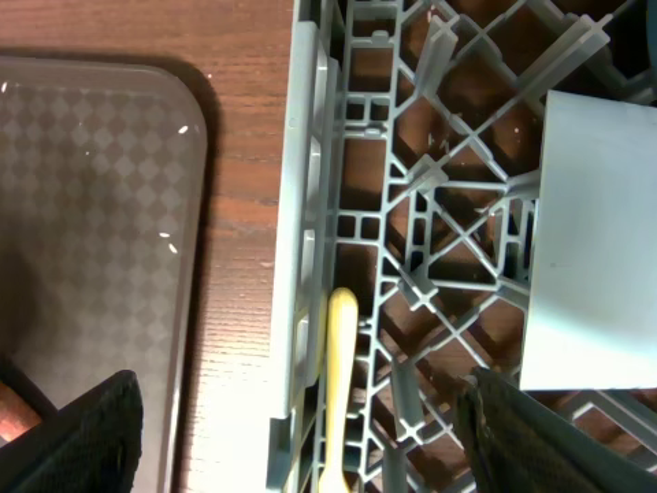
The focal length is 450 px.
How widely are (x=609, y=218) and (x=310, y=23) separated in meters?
0.124

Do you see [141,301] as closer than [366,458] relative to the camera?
No

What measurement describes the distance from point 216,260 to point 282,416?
0.432 ft

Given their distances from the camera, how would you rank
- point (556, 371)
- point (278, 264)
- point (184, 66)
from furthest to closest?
point (184, 66)
point (278, 264)
point (556, 371)

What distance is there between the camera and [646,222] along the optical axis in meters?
0.137

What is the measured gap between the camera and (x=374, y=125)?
25.3 centimetres

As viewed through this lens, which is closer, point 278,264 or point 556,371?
point 556,371

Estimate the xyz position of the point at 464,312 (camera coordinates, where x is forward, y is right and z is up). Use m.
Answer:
(0.261, 0.077, -0.038)

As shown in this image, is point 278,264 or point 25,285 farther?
point 25,285

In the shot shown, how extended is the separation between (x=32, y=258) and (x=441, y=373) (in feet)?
0.932

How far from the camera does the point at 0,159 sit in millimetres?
294

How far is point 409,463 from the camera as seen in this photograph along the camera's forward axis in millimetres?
275

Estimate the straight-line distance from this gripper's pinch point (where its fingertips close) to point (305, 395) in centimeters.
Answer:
14.2

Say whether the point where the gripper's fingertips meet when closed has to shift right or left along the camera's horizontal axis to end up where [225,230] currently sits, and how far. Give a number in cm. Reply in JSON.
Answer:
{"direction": "left", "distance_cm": 5.9}

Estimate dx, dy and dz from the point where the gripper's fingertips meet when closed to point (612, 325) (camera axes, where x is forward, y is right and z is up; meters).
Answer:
(0.047, 0.094, 0.010)

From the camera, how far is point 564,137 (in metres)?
0.143

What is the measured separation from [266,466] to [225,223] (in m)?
0.151

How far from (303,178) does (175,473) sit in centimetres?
23.4

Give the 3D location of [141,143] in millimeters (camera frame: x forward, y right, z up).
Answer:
(283, -123, 68)

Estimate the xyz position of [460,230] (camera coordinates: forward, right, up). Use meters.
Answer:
(0.243, 0.070, 0.008)

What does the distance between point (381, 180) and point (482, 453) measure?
199 millimetres

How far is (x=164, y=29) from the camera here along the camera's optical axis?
280 mm

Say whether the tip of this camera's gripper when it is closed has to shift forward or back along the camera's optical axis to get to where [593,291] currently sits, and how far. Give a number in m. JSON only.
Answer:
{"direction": "forward", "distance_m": 0.045}

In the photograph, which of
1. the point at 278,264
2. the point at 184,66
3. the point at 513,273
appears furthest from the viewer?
the point at 184,66

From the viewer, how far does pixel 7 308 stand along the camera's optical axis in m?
0.299

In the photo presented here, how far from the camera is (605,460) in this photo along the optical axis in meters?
0.064

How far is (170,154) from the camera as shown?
281 mm
